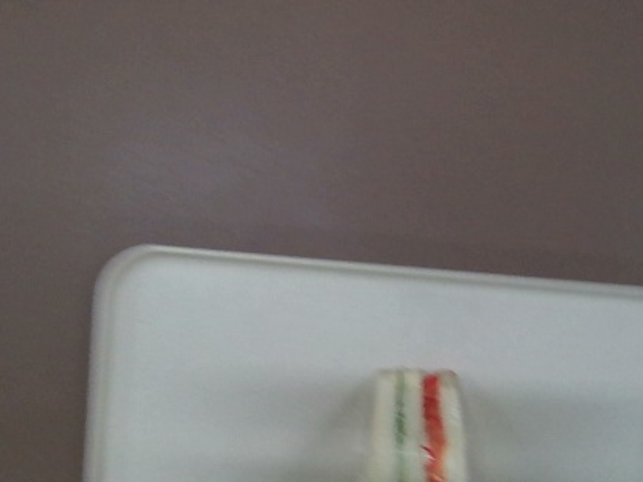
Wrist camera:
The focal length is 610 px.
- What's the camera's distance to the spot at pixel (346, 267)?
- 38.2 centimeters
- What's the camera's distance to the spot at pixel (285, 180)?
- 38.6 centimeters
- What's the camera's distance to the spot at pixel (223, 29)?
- 39.2 centimeters
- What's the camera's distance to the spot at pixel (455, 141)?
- 38.5 centimeters
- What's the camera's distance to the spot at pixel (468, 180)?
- 38.4 centimeters
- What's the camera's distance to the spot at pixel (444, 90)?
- 38.7 centimeters
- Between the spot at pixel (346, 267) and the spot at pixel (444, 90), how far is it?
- 12.6 centimeters
